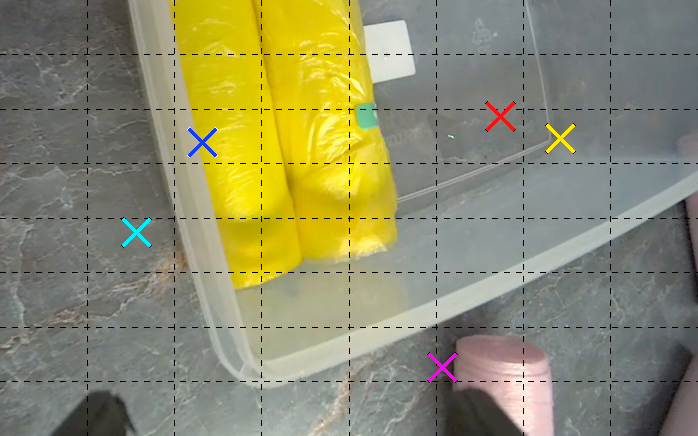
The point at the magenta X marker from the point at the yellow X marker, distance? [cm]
16.6
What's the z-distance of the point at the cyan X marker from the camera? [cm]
22.1
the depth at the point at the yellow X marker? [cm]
36.6
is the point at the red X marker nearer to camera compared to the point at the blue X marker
No.
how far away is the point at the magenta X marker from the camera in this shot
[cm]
32.1
